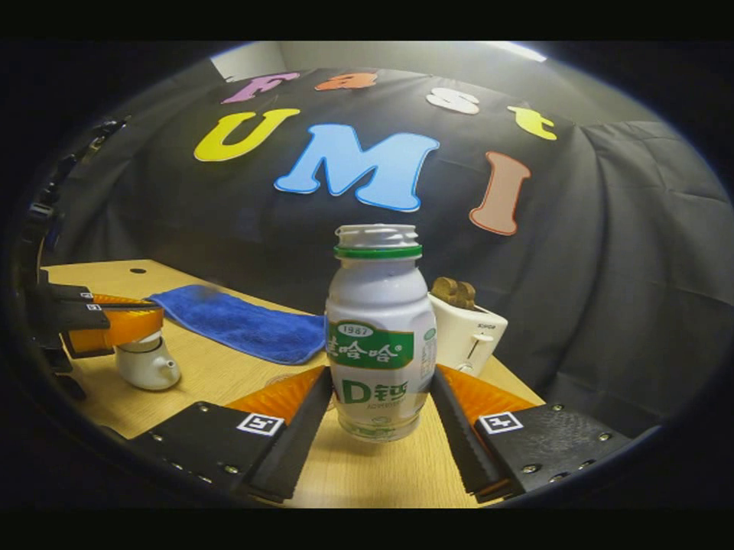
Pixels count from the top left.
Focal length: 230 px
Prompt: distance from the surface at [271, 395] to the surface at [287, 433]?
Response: Approx. 3.5 centimetres.

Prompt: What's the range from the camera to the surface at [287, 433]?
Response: Approx. 6.3 centimetres.

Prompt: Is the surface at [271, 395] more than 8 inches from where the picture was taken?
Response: No.

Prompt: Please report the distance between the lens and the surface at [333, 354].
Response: Approx. 11.0 centimetres.

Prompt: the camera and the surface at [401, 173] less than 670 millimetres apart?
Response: Yes.

